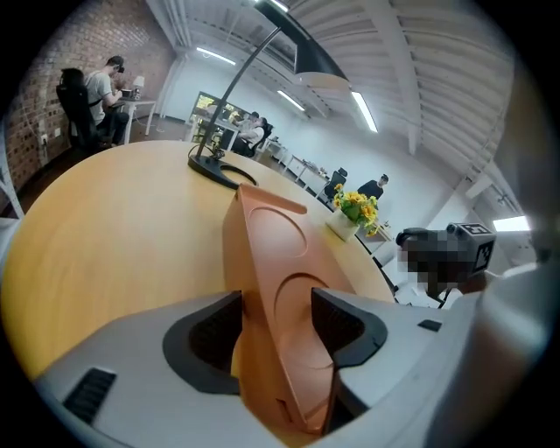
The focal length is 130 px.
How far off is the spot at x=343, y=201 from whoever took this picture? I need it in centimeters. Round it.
44 cm

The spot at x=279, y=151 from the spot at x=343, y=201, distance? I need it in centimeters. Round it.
573 cm

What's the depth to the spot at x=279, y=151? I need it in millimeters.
5360 mm

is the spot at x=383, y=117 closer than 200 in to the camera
yes

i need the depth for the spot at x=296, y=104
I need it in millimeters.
3763 mm

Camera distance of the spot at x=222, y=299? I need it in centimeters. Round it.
8 cm

